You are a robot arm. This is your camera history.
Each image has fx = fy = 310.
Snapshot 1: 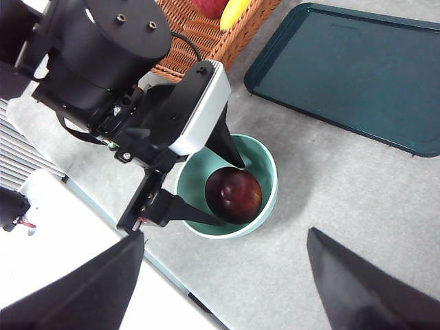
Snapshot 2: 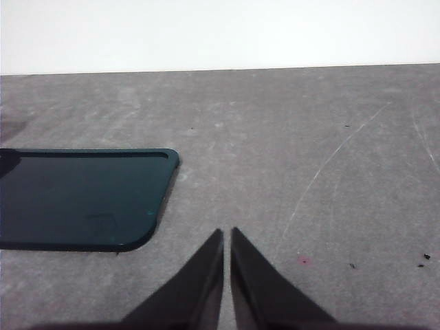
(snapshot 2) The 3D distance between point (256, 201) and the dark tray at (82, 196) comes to 18.2 cm.
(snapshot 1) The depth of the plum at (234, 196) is 31.1 cm.
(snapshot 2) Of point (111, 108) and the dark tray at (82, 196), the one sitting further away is point (111, 108).
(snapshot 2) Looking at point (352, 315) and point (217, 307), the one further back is point (352, 315).
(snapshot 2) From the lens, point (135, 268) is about 25.2 cm away.
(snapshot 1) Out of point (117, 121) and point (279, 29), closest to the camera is point (117, 121).
